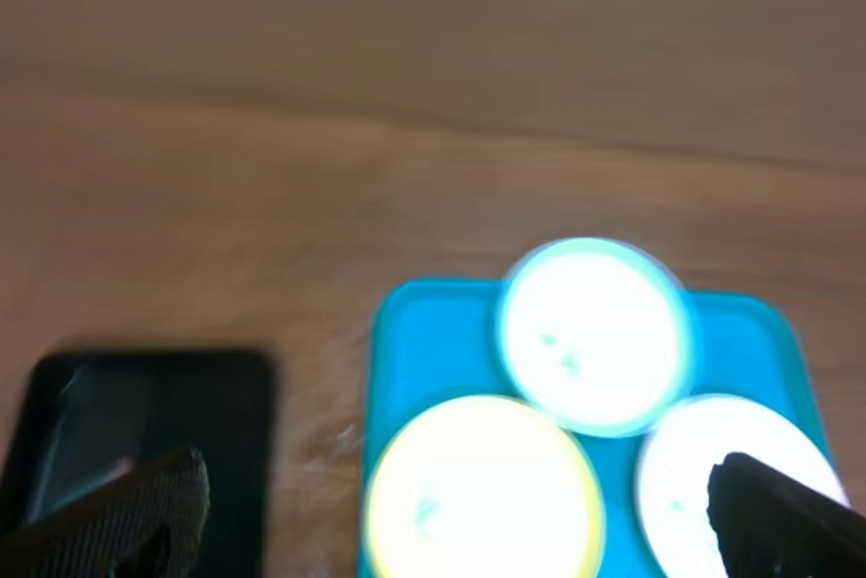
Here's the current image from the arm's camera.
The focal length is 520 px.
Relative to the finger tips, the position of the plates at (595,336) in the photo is higher.
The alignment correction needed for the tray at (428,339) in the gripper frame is 30 mm to the left and 182 mm down.
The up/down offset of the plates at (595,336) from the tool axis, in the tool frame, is 188 mm down.
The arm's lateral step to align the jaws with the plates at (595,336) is 129 mm to the right.
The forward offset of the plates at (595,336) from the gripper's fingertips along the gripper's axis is 361 mm.
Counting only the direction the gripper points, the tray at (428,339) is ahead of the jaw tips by 345 mm.
